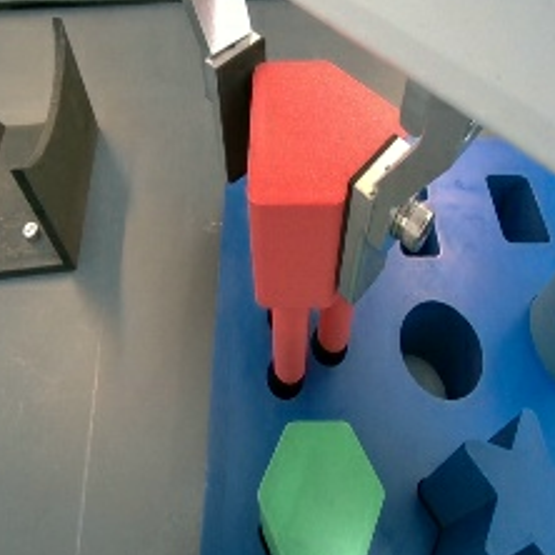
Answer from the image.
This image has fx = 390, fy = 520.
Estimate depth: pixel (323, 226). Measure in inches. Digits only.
4.7

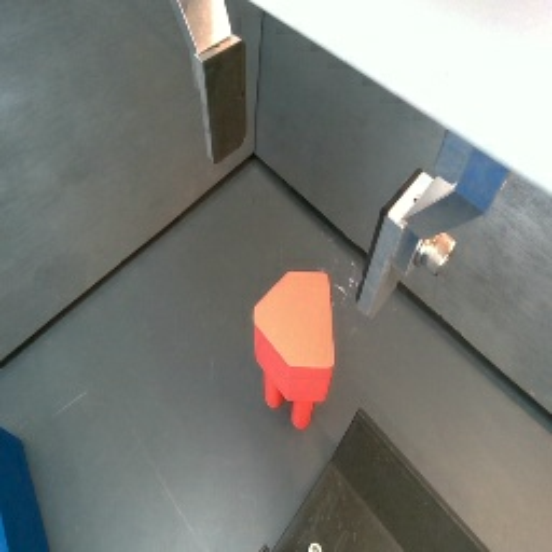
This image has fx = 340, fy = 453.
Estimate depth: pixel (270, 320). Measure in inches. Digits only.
8.3

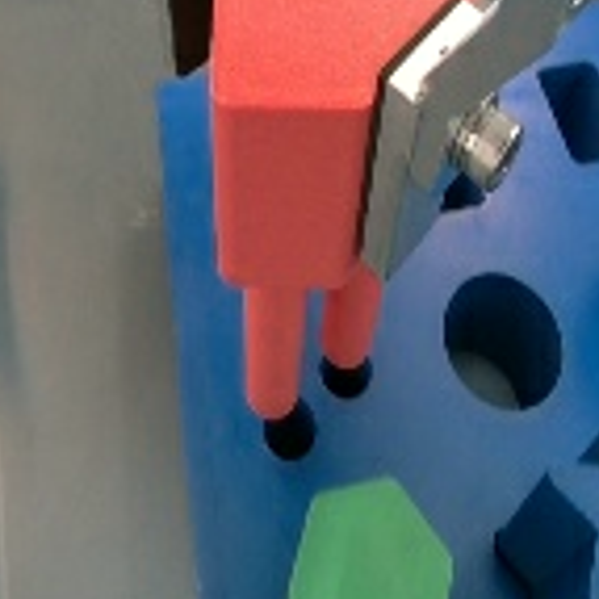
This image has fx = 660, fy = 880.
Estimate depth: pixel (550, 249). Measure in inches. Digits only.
10.3

